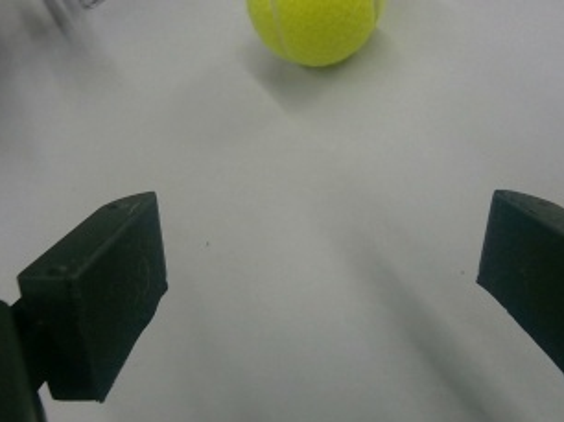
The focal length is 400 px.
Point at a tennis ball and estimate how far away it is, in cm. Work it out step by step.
Position in the image: (317, 28)
Edge pixels: (258, 34), (371, 34)
Size in pixels = 371 - 258 = 113 px
True size ~ 5.3 cm
Depth = focal length * true size / size in pixels = 400 * 5.3 / 113 = 18.8 cm
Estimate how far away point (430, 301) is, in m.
0.15
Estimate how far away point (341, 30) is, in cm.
17.9
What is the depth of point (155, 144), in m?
0.23
